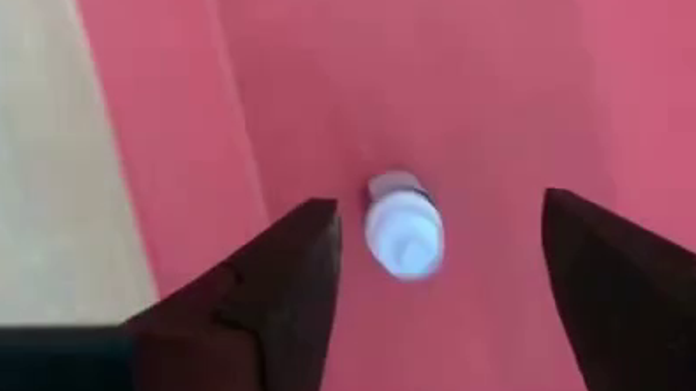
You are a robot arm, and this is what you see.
Input: Is the white cap at a distance of less than 0.7 centimeters from the tips of the gripper fingers? Yes or no?
Output: No.
